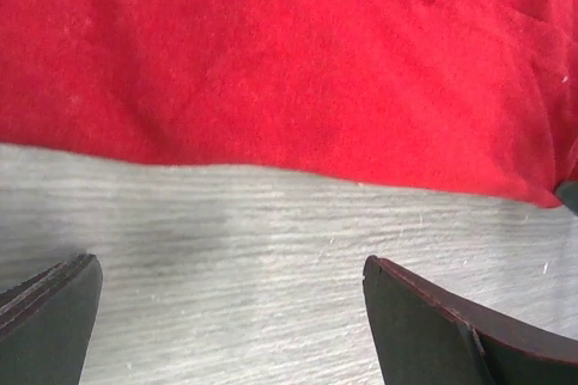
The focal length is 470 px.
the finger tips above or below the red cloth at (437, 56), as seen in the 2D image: below
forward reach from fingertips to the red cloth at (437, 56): 134 millimeters
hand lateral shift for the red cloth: right 106 millimeters
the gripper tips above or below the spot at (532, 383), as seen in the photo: above
